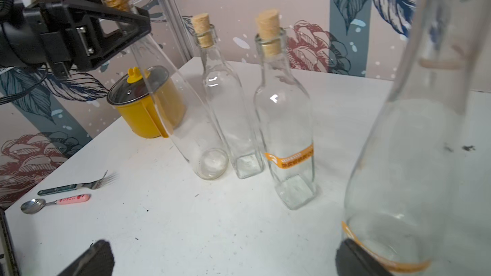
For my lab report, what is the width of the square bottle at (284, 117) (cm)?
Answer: My estimate is 6.5 cm.
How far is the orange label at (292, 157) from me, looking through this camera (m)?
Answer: Estimated at 0.285 m.
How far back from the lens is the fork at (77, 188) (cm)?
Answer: 54.0 cm or so.
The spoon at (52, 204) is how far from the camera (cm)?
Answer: About 53.2 cm from the camera.
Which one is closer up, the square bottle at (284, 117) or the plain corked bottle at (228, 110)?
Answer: The square bottle sits closer.
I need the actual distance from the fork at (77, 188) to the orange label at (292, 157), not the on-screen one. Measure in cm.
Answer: Somewhere around 51.3 cm.
